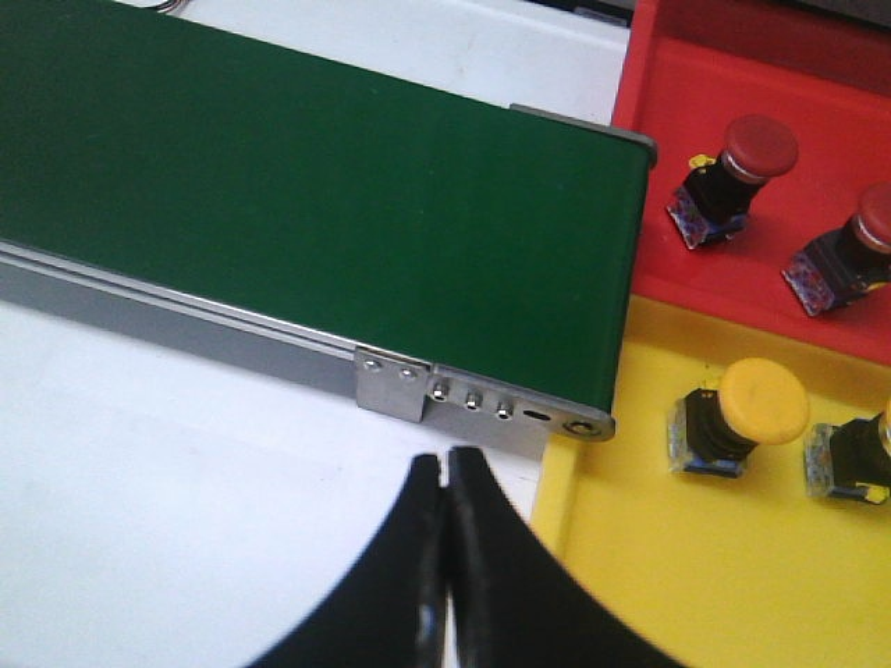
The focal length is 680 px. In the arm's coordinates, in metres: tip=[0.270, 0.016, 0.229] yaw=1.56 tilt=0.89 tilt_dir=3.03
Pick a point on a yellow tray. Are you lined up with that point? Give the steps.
Yellow tray: at (746, 571)
Spot straight below the gripper: (402, 639)
Error right in the picture ≈ 0.161 m
Error up in the picture ≈ 0.028 m
Picture right, in the arm's axes = (cos(yaw), sin(yaw)) = (cos(1.56), sin(1.56)) = (0.011, 1.000)
Picture up, in the arm's axes = (-sin(yaw), cos(yaw)) = (-1.000, 0.011)
Move = error right × picture right + error up × picture up = 0.161 × (0.011, 1.000) + 0.028 × (-1.000, 0.011) = (-0.026, 0.161) m
Target = tip + move = (0.270, 0.016) + (-0.026, 0.161) = (0.244, 0.177) m
Length of the move = √((-0.026)² + 0.161²) = 0.163 m
Lined up (within 0.02 m)? 0.163 ≥ 0.02, so no
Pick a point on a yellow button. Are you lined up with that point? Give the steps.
Yellow button: at (762, 400)
Spot straight below the gripper: (402, 639)
Error right in the picture ≈ 0.143 m
Error up in the picture ≈ 0.081 m
Picture right, in the arm's axes = (cos(yaw), sin(yaw)) = (cos(1.56), sin(1.56)) = (0.011, 1.000)
Picture up, in the arm's axes = (-sin(yaw), cos(yaw)) = (-1.000, 0.011)
Move = error right × picture right + error up × picture up = 0.143 × (0.011, 1.000) + 0.081 × (-1.000, 0.011) = (-0.079, 0.144) m
Target = tip + move = (0.270, 0.016) + (-0.079, 0.144) = (0.191, 0.160) m
Length of the move = √((-0.079)² + 0.144²) = 0.164 m
Lined up (within 0.02 m)? 0.164 ≥ 0.02, so no
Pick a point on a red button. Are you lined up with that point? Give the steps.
Red button: at (759, 142)
Spot straight below the gripper: (402, 639)
Error right in the picture ≈ 0.171 m
Error up in the picture ≈ 0.216 m
Picture right, in the arm's axes = (cos(yaw), sin(yaw)) = (cos(1.56), sin(1.56)) = (0.011, 1.000)
Picture up, in the arm's axes = (-sin(yaw), cos(yaw)) = (-1.000, 0.011)
Move = error right × picture right + error up × picture up = 0.171 × (0.011, 1.000) + 0.216 × (-1.000, 0.011) = (-0.214, 0.173) m
Target = tip + move = (0.270, 0.016) + (-0.214, 0.173) = (0.056, 0.189) m
Length of the move = √((-0.214)² + 0.173²) = 0.275 m
Lined up (within 0.02 m)? 0.275 ≥ 0.02, so no
